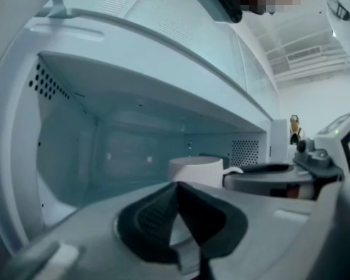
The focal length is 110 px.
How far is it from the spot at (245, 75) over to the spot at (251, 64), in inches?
About 19.3 in apart.
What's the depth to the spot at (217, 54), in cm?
Approximately 75.2 cm.
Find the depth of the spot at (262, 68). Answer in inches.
The camera is 60.6 in from the spot at (262, 68).
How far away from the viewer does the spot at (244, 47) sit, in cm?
It's about 113.8 cm away.
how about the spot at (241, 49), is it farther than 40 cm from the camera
Yes
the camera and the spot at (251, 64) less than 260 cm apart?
Yes
